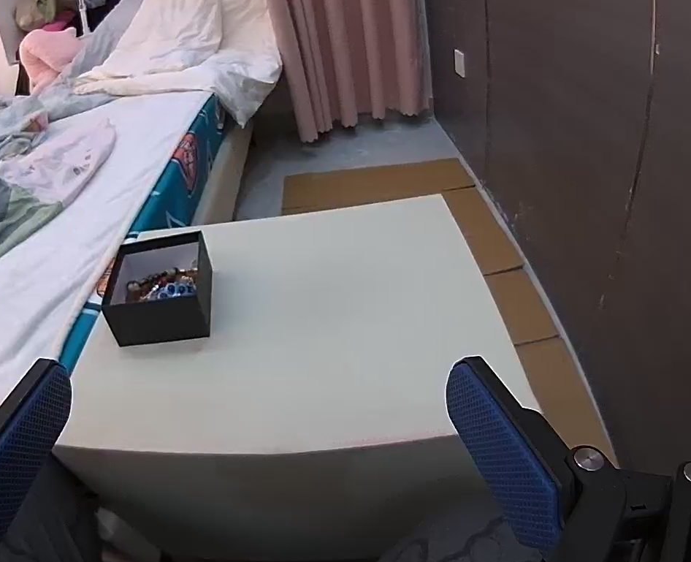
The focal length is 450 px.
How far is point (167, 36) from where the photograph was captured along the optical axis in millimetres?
1506

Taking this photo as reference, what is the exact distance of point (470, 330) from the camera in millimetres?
425

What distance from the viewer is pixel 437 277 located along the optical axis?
1.615ft

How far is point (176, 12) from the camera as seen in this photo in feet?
4.991

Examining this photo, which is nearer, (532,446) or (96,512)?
(532,446)

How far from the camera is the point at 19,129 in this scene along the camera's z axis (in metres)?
0.999

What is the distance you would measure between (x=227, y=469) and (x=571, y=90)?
2.961ft

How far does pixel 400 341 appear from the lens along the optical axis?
1.400ft

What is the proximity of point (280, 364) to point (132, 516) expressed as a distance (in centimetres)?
27.6

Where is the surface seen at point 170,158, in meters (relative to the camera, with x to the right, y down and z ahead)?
(-0.356, -0.250, 0.851)

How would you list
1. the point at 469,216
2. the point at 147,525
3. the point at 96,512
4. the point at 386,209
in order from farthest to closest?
1. the point at 469,216
2. the point at 386,209
3. the point at 147,525
4. the point at 96,512

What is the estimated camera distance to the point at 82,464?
35.5 cm

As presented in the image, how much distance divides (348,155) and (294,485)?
1577 mm

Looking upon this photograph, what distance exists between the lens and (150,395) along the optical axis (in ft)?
1.276

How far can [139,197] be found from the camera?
0.712m

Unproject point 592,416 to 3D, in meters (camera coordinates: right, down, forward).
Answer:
(0.515, 0.281, 0.794)

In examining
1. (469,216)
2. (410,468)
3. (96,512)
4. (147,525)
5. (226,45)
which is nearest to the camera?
(410,468)

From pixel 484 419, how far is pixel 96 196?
81.9 centimetres

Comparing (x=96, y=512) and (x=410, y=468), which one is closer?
(x=410, y=468)

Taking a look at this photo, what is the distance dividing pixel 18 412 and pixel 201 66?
149.4 centimetres

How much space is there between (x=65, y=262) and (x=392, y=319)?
47.3 cm

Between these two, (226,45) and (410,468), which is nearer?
(410,468)

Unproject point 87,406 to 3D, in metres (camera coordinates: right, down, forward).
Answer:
(-0.243, 0.130, 0.374)
